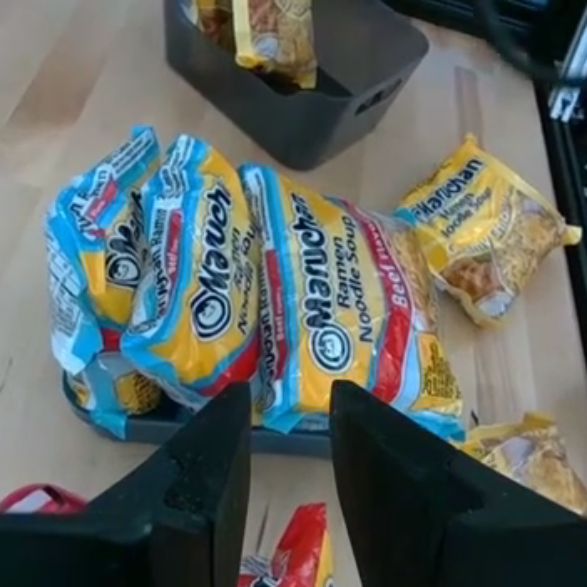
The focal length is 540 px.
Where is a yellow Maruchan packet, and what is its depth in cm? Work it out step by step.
Pixel: (487, 223)
Edges: (430, 178), (528, 276)
Size in pixels = sqrt((528 - 430)^2 + (276 - 178)^2) = 139 px
Real size: about 10.5 cm
Depth = focal length * real size / size in pixels = 540 * 10.5 / 139 = 40.8 cm
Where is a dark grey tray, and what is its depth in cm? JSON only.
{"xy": [153, 427], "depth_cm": 26.9}
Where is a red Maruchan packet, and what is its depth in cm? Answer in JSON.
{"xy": [290, 577], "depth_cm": 16.3}
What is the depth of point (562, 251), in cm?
46.6
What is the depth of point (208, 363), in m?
0.213
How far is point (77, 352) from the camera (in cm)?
22.7
